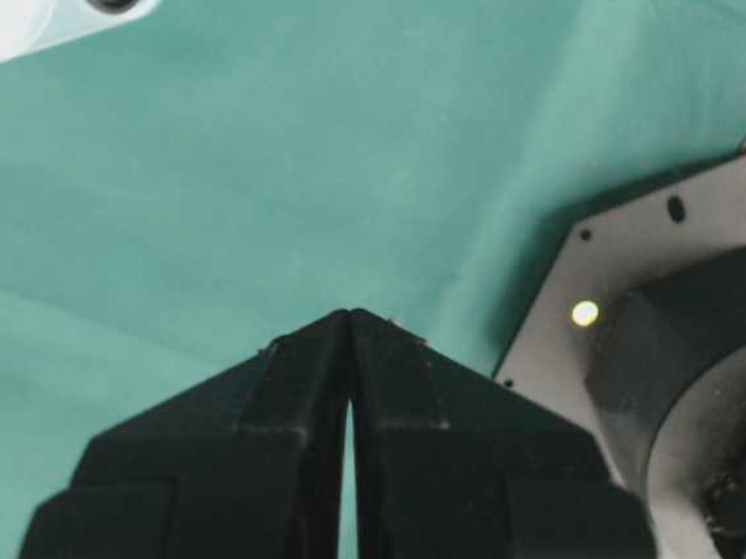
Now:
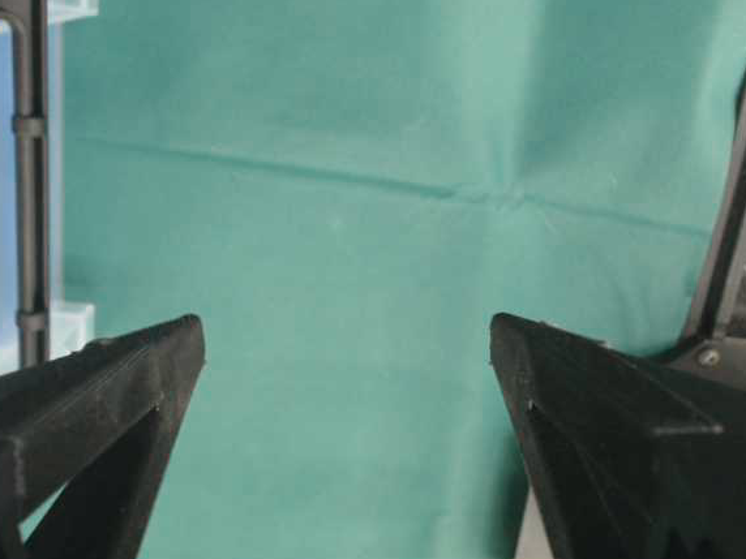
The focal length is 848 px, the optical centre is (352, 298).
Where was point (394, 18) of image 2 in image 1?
out of view
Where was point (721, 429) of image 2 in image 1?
on the gripper
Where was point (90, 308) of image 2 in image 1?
out of view
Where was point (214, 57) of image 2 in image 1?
out of view
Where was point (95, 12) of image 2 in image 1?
out of view
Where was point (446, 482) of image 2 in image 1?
[471, 247]
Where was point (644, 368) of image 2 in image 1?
on the gripper
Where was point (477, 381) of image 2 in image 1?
[533, 146]
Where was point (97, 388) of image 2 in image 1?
on the gripper
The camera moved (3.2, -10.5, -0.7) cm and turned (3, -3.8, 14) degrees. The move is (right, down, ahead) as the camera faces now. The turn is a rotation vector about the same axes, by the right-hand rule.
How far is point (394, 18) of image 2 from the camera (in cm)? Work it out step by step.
Match in image 1: out of view, so can't triangulate
Depth by eye ≈ 32.9 cm
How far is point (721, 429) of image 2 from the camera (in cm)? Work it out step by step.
Match in image 1: it moves with the camera, so can't triangulate
Depth by eye ≈ 9.1 cm
